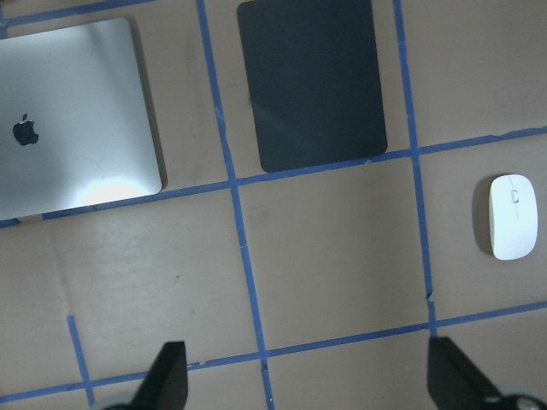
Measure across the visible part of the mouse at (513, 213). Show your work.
Actual span ≈ 11.2 cm
Endpoints: (513, 174), (513, 259)
Apparent span = 259 - 174 = 85 px
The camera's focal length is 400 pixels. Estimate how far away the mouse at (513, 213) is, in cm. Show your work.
Distance = focal length × actual span / apparent span = 400 × 11.2 / 85 = 52.7 cm
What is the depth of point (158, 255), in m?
0.53
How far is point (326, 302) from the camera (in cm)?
54.2
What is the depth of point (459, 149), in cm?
51.7
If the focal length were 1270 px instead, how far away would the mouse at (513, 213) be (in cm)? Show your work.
Distance = focal length × actual span / apparent span = 1270 × 11.2 / 85 = 167.3 cm
